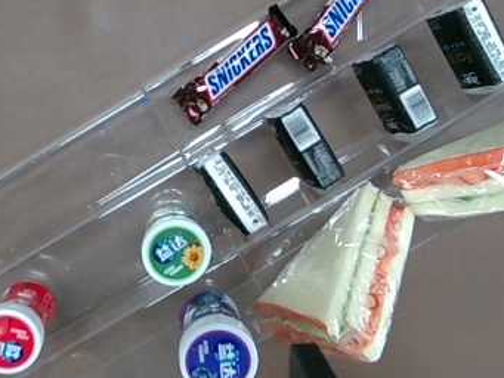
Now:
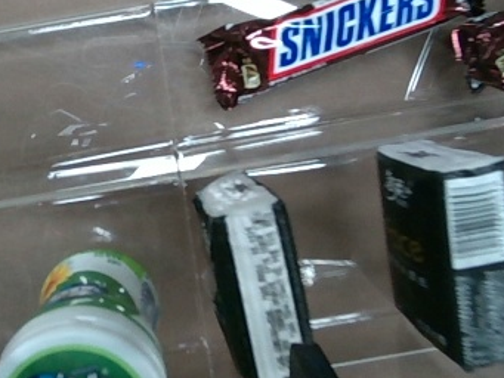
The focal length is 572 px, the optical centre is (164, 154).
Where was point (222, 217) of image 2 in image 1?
[202, 166]
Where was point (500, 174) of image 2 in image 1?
[300, 108]
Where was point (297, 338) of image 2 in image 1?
[251, 202]
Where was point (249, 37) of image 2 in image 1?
[194, 87]
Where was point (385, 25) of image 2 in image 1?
[253, 58]
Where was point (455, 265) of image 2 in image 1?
[300, 149]
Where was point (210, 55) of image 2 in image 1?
[180, 102]
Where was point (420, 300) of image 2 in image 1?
[299, 170]
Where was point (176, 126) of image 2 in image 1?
[178, 142]
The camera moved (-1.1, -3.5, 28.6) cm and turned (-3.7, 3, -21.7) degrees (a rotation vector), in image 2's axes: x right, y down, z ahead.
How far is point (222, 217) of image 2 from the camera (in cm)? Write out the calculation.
Same point in image 1: (202, 166)
Lens distortion: small
Without the rotation = (202, 166) rotated by (3.7, -3, 21.7) degrees = (172, 138)
Shift in y = 138 - 217 = -79 px
Pixels from centre = 138 - 154 = -16 px
Depth = (focal length * move down - pixels from centre * move ahead) / shift = (572 * (-3.5) - (-16) * 28.6) / (-79) = (-2002 - (-457.6)) / (-79) = -1544.4 / (-79) = 19.5 cm
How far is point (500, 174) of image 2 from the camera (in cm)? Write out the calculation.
Same point in image 1: (300, 108)
Lens distortion: small
Without the rotation = (300, 108) rotated by (3.7, -3, 21.7) degrees = (284, 120)
Shift in x = 284 - 500 = -216 px
Pixels from centre = 284 - 164 = 120 px
Depth = (focal length * move right - pixels from centre * move ahead) / shift = (572 * (-1.1) - 120 * 28.6) / (-216) = (-629.2 - 3432) / (-216) = -4061.2 / (-216) = 18.8 cm
